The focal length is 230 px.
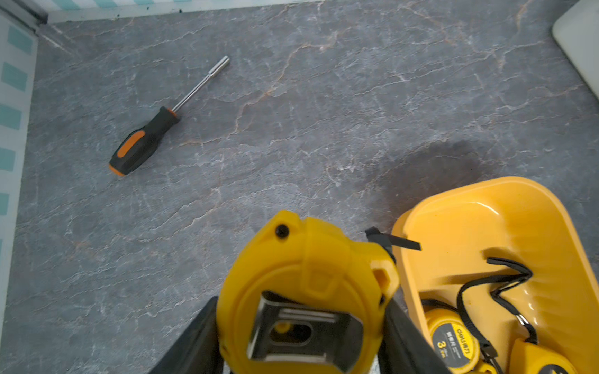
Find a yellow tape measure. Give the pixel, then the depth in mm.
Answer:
(304,263), 73 mm

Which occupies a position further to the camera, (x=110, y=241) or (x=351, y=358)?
(x=110, y=241)

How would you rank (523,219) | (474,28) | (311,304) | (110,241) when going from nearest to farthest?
(311,304) → (523,219) → (110,241) → (474,28)

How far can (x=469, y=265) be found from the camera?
0.909 feet

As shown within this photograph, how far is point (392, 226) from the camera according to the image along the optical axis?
0.942 ft

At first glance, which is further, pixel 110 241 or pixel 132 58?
pixel 132 58

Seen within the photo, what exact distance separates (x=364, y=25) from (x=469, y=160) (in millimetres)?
224

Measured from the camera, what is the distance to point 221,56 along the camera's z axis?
0.325m

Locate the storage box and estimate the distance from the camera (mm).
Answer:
(551, 210), 228 mm

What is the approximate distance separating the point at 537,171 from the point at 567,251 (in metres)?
0.110

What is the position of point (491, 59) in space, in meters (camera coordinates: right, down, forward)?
(0.264, -0.165, 0.316)

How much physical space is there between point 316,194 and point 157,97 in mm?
254

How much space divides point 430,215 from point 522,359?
15.8 cm

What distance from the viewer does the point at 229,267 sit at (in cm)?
28.5

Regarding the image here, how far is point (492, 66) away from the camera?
12.36 inches

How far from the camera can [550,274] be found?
9.68 inches

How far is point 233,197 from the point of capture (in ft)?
0.973

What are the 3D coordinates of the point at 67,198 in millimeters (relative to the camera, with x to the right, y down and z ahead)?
(-304, 14, 302)

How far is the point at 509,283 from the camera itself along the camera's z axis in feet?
0.878
